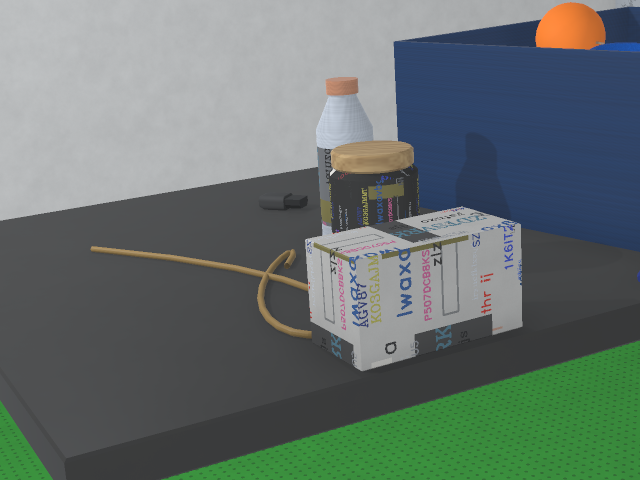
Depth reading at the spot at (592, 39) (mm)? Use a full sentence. The estimated depth of the spot at (592, 39) from the camera is 1163 millimeters.
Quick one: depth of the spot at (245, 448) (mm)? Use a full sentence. The distance between the lens and the spot at (245, 448) is 683 millimeters.
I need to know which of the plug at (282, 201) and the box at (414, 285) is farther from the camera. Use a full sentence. When the plug at (282, 201) and the box at (414, 285) are compared by camera distance, the farther is the plug.
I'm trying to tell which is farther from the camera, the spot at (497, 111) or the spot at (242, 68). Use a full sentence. Comparing the spot at (497, 111) with the spot at (242, 68), the object at greater depth is the spot at (242, 68).
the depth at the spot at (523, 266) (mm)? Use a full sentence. Relative to the camera, the spot at (523, 266) sits at a depth of 927 millimeters.
